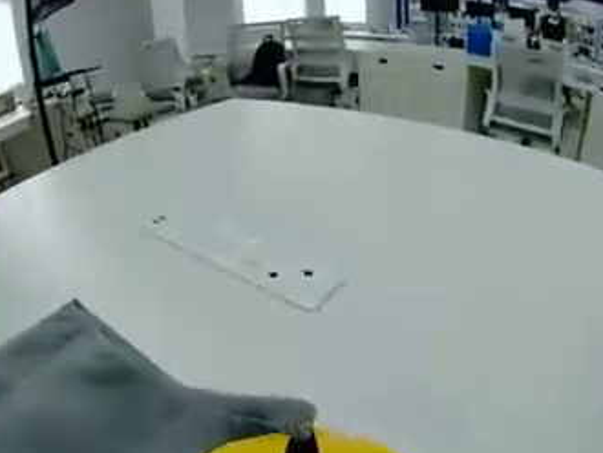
Prompt: How much distance separates the camera from point column 95, row 39?
Response: Approximately 389 cm.

Prompt: Could you work out the distance between point column 371, row 72 and point column 556, row 77?
Response: Approximately 126 cm.

Prompt: Give an estimate of the distance between point column 373, row 368 and point column 95, row 39.
Response: Approximately 508 cm.

Prompt: Which is the far one, point column 371, row 72 or point column 373, row 368?
Response: Point column 371, row 72.

Prompt: What's the camera depth reading for point column 556, row 77?
Response: Approximately 184 cm.

Prompt: depth of point column 163, row 201
Response: Approximately 54 cm.

Prompt: depth from camera for point column 382, row 19
Response: Approximately 700 cm.

Prompt: Estimate the distance from the camera to point column 340, row 232.
Response: Approximately 43 cm.

